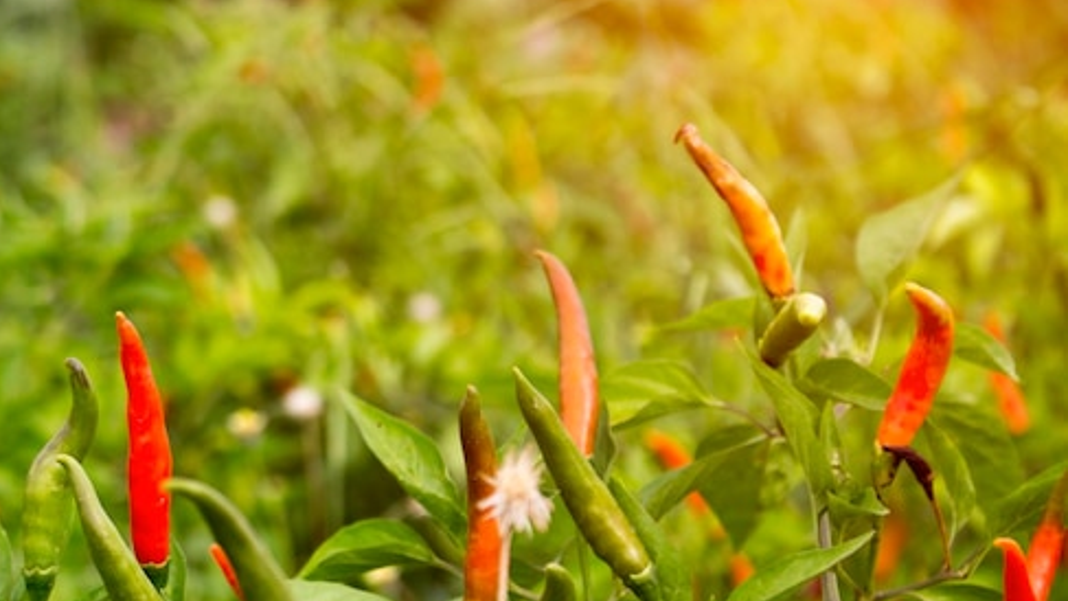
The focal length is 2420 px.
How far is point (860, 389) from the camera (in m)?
0.618
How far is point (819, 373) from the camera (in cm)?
62.3
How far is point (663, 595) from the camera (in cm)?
59.2
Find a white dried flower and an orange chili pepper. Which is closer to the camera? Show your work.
White dried flower: at (518, 494), depth ≈ 53.8 cm
Orange chili pepper: at (744, 213), depth ≈ 61.5 cm
Compare the depths: 53.8 < 61.5
Closer to the camera: white dried flower
